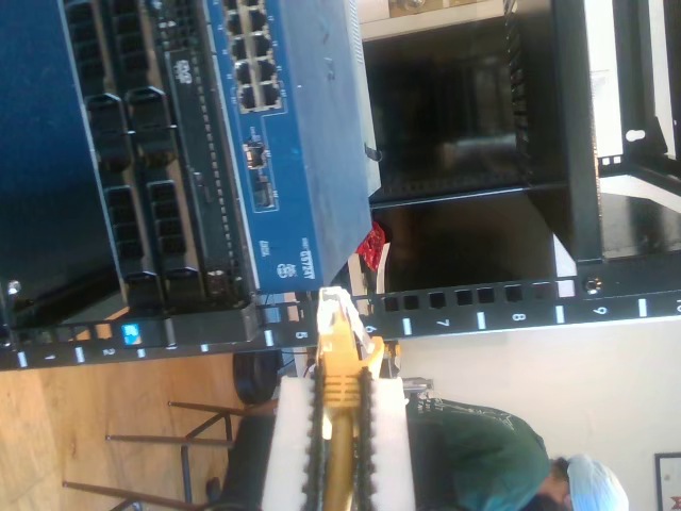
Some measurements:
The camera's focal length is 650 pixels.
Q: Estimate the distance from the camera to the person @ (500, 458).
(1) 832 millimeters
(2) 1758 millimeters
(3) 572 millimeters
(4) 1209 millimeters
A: 2
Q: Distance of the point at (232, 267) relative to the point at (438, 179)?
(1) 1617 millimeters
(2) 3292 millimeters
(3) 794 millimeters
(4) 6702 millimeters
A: 3
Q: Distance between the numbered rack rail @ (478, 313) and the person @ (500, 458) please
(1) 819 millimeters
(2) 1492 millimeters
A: 2
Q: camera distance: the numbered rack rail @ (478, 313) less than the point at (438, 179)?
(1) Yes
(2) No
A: 1
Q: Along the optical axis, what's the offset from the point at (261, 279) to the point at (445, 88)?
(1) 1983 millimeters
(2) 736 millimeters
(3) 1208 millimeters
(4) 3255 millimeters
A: 2
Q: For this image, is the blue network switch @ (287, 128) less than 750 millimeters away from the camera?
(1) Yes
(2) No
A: 1
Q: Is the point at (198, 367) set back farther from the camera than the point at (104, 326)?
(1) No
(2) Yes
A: 2
